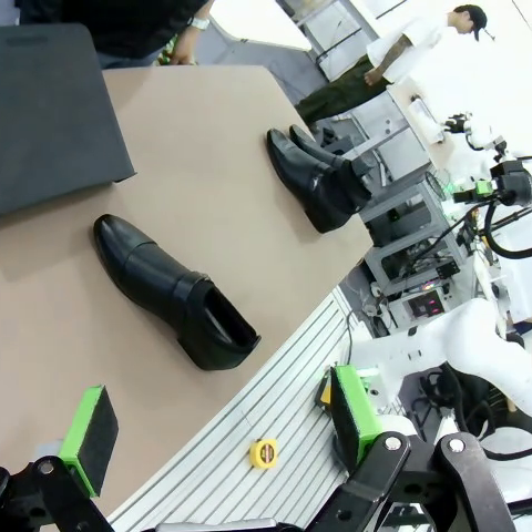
The estimated length of the lone shoe is 27 cm.
The width across the lone shoe works out to 8 cm.
